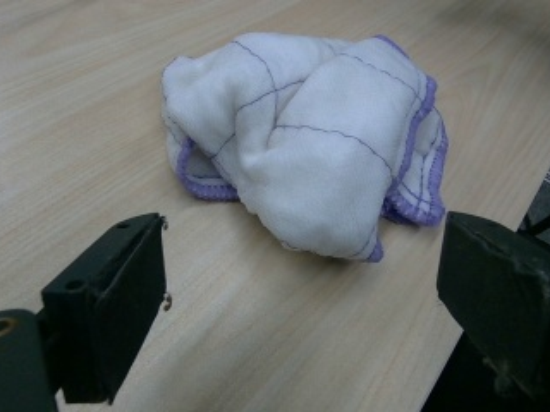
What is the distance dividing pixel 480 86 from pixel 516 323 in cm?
21.2

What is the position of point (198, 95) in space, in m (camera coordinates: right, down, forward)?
(-0.030, -0.043, 0.144)

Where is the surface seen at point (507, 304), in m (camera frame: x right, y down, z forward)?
(0.045, 0.019, 0.072)

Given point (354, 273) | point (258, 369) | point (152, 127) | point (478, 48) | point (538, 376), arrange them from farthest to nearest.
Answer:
1. point (478, 48)
2. point (152, 127)
3. point (354, 273)
4. point (258, 369)
5. point (538, 376)

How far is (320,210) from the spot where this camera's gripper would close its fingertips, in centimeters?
1.4

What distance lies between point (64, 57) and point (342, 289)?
185mm

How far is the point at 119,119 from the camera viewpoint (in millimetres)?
177

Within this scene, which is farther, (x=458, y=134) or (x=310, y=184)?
(x=458, y=134)

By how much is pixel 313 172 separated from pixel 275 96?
1.41 inches

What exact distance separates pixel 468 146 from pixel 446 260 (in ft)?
0.436

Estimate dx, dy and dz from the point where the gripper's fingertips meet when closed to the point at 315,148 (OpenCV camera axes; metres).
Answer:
(0.005, -0.027, 0.015)

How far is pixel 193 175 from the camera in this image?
0.159 m

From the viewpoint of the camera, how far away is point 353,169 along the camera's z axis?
0.128 m

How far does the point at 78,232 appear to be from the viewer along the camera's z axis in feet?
0.465

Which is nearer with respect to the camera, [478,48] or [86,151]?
[86,151]

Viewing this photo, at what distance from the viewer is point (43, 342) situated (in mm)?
58

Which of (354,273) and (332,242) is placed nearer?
(332,242)

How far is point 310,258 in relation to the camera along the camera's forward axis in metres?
0.150

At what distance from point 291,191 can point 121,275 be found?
0.069 m

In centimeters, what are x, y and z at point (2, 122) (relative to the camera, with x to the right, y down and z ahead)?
(-12.3, -3.8, 16.7)

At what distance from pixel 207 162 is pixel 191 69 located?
4.4cm

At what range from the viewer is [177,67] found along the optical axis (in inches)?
6.91

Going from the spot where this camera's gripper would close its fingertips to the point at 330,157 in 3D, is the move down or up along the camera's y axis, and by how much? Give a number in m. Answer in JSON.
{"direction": "up", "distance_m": 0.024}

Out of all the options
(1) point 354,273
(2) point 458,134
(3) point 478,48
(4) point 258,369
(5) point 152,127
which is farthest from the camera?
(3) point 478,48

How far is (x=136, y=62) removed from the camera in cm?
20.3

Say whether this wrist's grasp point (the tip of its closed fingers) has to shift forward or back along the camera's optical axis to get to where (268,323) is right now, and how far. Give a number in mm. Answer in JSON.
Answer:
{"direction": "forward", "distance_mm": 19}

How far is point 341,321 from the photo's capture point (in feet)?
0.449
